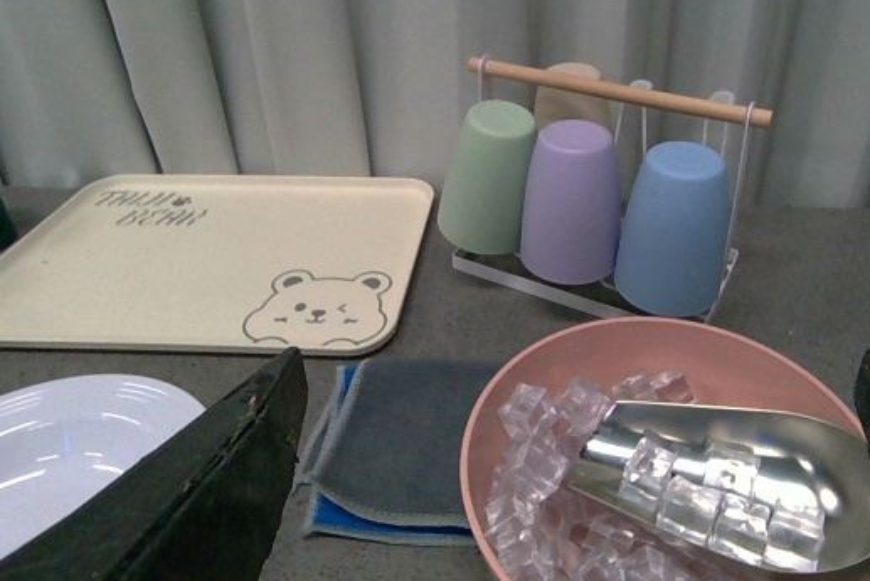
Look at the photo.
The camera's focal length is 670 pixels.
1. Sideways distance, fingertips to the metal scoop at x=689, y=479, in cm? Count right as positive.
7.6
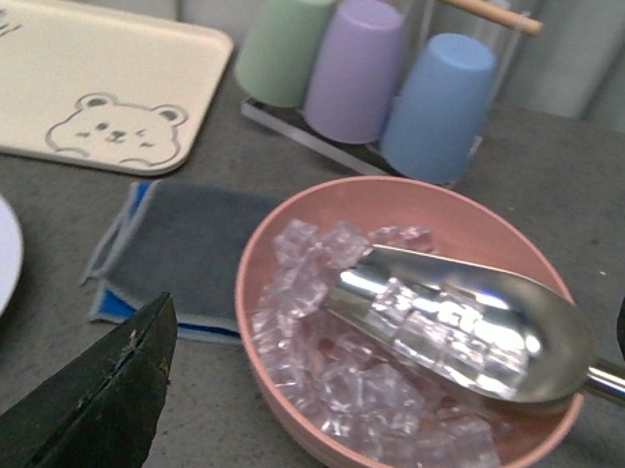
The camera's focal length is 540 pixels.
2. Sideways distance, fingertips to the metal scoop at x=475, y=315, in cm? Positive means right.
6.9
